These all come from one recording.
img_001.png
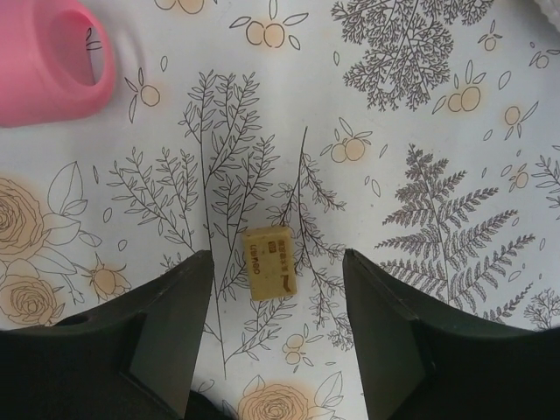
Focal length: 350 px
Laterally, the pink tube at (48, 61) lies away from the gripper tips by 7cm left.
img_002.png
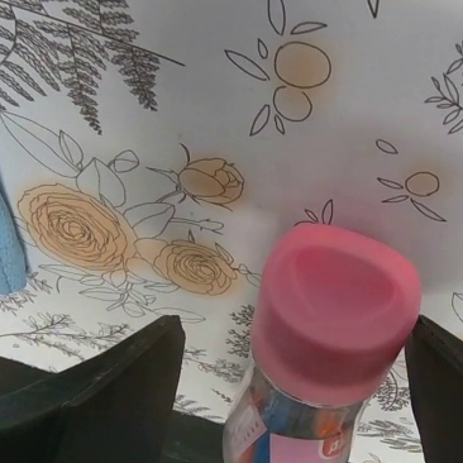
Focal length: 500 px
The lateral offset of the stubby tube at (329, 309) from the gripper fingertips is 1cm right.
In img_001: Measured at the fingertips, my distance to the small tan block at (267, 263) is 1cm.
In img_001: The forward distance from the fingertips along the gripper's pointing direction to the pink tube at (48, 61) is 2cm.
